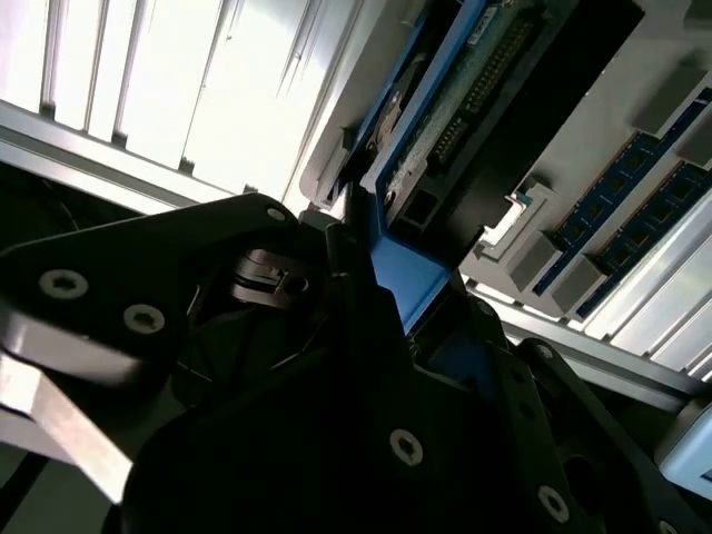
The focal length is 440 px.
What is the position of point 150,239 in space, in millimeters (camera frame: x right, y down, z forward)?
(-39, -5, 83)

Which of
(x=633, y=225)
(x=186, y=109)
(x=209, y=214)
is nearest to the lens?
(x=209, y=214)

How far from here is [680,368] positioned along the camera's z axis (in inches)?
13.58

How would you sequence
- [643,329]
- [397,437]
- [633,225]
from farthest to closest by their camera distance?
1. [643,329]
2. [633,225]
3. [397,437]

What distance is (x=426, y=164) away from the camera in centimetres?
11.3

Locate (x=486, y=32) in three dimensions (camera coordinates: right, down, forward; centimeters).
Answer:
(3.4, -6.0, 11.4)

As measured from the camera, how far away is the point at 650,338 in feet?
1.082

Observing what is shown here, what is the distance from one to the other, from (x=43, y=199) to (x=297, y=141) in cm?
118.0

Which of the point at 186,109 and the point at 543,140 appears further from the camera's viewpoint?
the point at 186,109

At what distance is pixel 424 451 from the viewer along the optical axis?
0.215 ft

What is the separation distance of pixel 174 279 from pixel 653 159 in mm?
248

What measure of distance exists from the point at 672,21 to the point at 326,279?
0.240 meters

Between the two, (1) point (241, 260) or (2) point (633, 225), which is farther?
(2) point (633, 225)

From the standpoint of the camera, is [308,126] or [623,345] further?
[623,345]

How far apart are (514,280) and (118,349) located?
10.37 inches

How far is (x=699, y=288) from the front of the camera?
12.12 inches

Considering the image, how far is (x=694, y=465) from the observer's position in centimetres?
35.0

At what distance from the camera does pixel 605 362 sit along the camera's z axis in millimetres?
345

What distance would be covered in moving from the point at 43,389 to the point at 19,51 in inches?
9.77

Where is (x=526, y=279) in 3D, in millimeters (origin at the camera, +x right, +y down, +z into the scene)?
(109, 9, 277)

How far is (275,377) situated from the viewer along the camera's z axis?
0.247 feet

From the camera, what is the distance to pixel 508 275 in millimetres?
292
